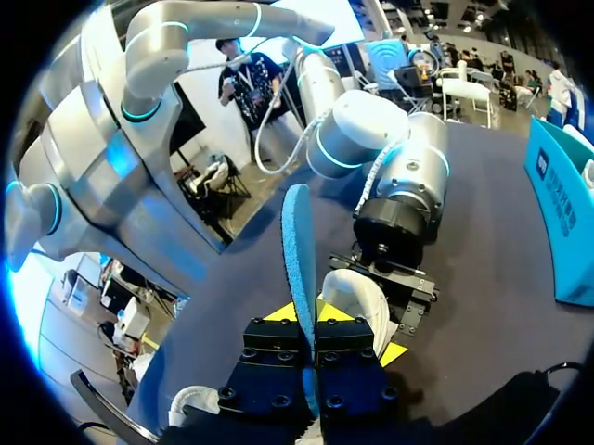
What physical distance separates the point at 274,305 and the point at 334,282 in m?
0.176

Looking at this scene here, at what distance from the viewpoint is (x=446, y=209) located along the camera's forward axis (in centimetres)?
27.8

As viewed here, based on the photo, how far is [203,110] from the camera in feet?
6.943

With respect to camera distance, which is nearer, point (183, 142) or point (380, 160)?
point (380, 160)

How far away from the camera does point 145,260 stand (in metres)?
0.499

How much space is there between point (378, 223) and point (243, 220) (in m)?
1.912

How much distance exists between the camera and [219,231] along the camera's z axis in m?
1.289

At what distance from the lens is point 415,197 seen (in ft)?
0.673

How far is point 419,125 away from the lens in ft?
0.766

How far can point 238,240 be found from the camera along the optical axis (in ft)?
1.390

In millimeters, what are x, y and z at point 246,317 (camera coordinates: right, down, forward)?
(-102, 144, 280)

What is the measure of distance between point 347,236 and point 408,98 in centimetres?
256.3

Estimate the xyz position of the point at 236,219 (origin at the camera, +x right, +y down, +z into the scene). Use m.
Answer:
(-0.793, -0.096, 2.001)

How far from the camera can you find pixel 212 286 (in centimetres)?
35.4

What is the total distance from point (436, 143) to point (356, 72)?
4292 mm

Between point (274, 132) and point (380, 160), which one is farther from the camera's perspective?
point (274, 132)

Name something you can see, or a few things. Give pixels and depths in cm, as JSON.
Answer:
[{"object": "insole", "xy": [297, 251], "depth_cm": 8.3}]

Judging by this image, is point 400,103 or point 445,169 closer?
point 445,169
